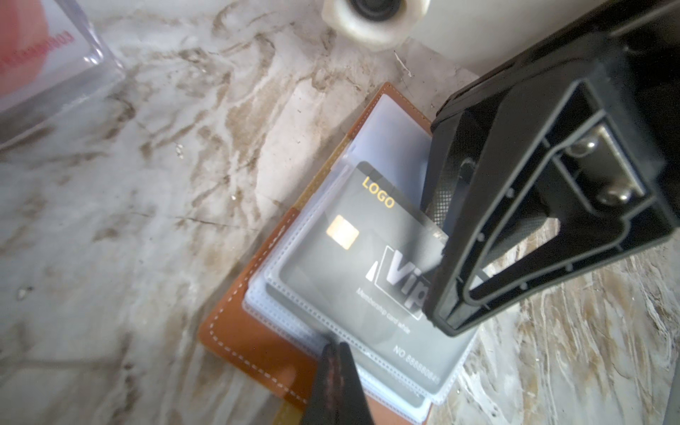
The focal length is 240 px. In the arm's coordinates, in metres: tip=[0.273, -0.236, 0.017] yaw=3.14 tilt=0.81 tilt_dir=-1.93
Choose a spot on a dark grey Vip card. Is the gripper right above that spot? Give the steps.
Dark grey Vip card: at (357, 269)
Where the gripper would land: (325, 356)
Gap right in the picture ≈ 0.005 m
Gap up in the picture ≈ 0.033 m
Picture right, in the arm's axes = (cos(yaw), sin(yaw)) = (cos(3.14), sin(3.14)) = (-1.000, 0.002)
Picture up, in the arm's axes = (-sin(yaw), cos(yaw)) = (-0.002, -1.000)
Move = gap right · picture right + gap up · picture up = 0.005 · (-1.000, 0.002) + 0.033 · (-0.002, -1.000) = (-0.005, -0.033) m
Goal = tip + move = (0.273, -0.236) + (-0.005, -0.033) = (0.268, -0.269) m
Distance to move = √((-0.005)² + (-0.033)²) = 0.033 m
Lined up (within 0.02 m)? 0.033 ≥ 0.02, so no
